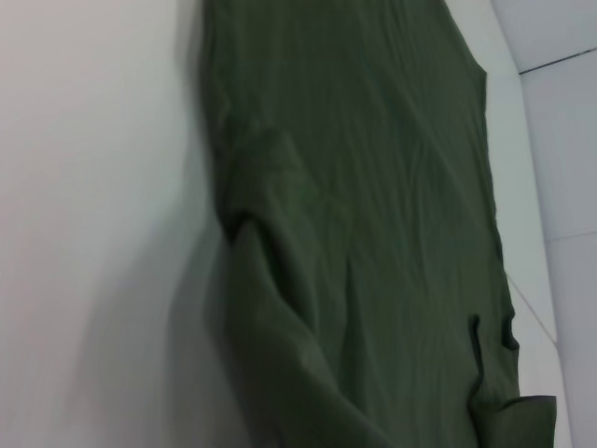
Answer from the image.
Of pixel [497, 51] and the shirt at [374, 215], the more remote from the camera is pixel [497, 51].
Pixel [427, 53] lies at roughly 22.4 in from the camera.
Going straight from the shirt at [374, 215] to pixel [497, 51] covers 28.7 in.
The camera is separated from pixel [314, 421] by 8.5 in.
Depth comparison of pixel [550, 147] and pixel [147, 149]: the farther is pixel [550, 147].
